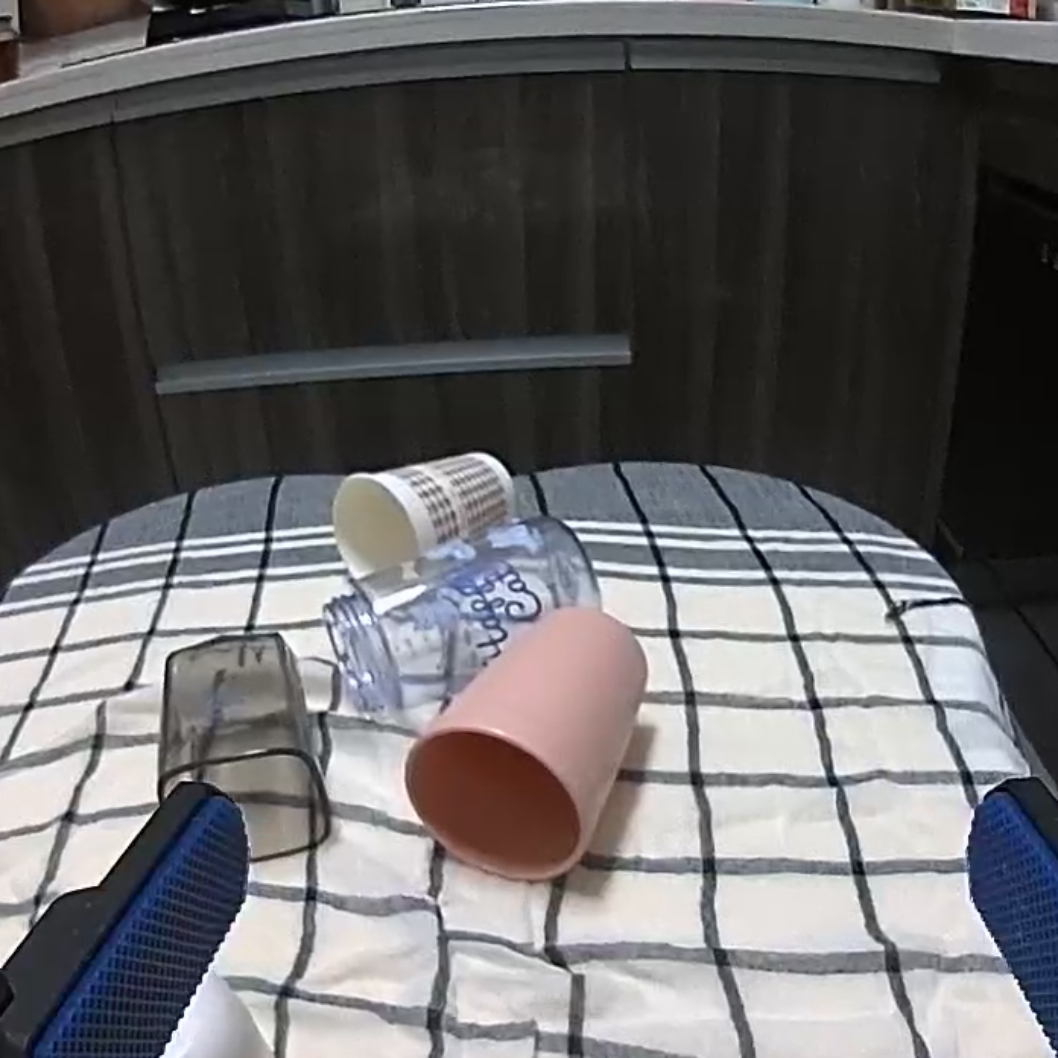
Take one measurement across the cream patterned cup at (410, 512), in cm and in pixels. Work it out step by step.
Physical span ~ 10.8 cm
Edge pixels: (335, 531), (511, 487)
Span in the image = sqrt((511 - 335)**2 + (531 - 487)**2) = 181 px
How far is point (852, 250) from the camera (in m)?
1.05
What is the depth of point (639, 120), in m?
0.97
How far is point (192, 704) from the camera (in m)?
0.39
